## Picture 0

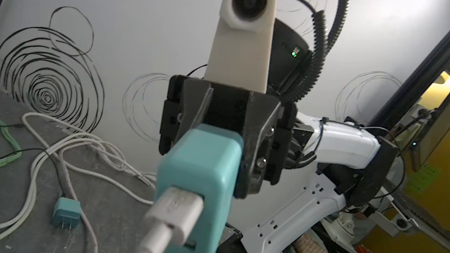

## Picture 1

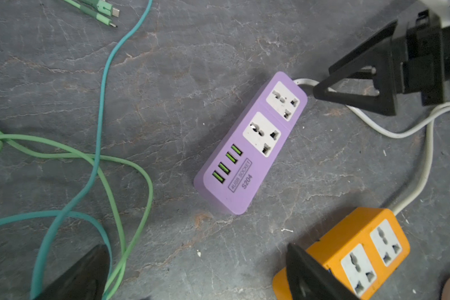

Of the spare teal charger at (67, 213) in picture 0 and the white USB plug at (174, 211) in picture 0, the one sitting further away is the spare teal charger.
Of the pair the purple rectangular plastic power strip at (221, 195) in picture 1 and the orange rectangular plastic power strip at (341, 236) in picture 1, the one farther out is the orange rectangular plastic power strip.
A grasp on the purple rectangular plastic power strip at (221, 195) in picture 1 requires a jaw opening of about 5.3 cm.
